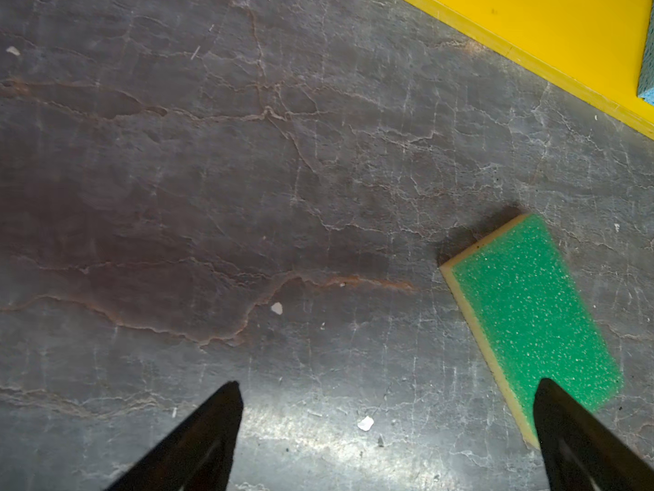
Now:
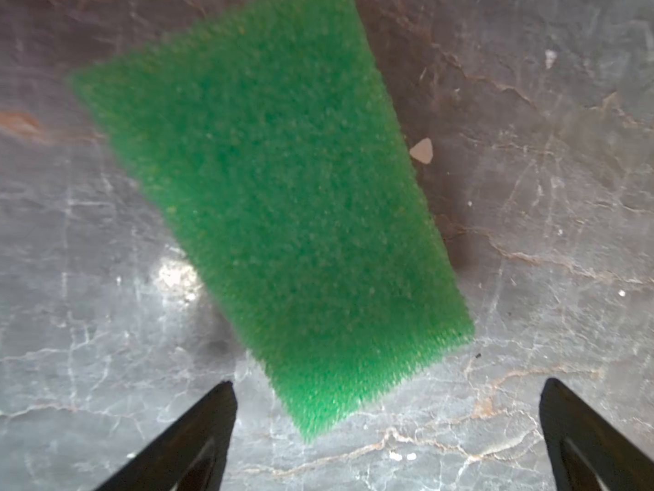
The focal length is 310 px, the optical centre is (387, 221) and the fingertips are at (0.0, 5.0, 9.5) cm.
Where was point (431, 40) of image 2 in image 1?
[561, 227]
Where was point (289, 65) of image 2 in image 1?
[524, 251]
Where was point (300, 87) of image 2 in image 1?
[529, 260]
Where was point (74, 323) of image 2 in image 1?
[416, 386]
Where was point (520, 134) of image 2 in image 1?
[612, 266]
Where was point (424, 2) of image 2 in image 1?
[555, 212]
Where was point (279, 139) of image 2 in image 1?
[524, 283]
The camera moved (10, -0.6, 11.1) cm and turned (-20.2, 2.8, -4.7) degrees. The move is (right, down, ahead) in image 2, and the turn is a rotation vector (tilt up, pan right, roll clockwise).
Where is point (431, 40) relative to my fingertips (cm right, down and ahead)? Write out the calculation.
Match in image 1: (561, 227)
Lens distortion: small
Without the rotation = (561, 227) rotated by (20.2, -2.8, 4.7) degrees = (553, 130)
Parallax in x = 553 - 431 = 122 px
Pixels from centre = 553 - 387 = 166 px
Depth = (focal length * move right - pixels from centre * move ahead) / parallax = (310 * 10 - 166 * 11.1) / 122 = (3100 - 1842.6) / 122 = 1257.4 / 122 = 10.3 cm
Right of the camera: about 1.5 cm
Down from the camera: about -5.6 cm
From the fingertips = (right, down, depth) - fingertips = (1.5, -5.6, 10.3) - (0.0, 5.0, 9.5) = (1.5, -10.6, 0.8) cm
If I closed now, would that point be between the fingertips? no
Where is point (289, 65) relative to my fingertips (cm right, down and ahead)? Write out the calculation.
Match in image 1: (524, 251)
Lens distortion: small
Without the rotation = (524, 251) rotated by (20.2, -2.8, 4.7) degrees = (511, 151)
Parallax in x = 511 - 289 = 222 px
Pixels from centre = 511 - 387 = 124 px
Depth = (focal length * move right - pixels from centre * move ahead) / parallax = (310 * 10 - 124 * 11.1) / 222 = (3100 - 1376.4) / 222 = 1723.6 / 222 = 7.8 cm
Right of the camera: about -2.5 cm
Down from the camera: about -3.6 cm
From the fingertips = (right, down, depth) - fingertips = (-2.5, -3.6, 7.8) - (0.0, 5.0, 9.5) = (-2.5, -8.6, -1.7) cm
If I closed now, would that point be between the fingertips? no
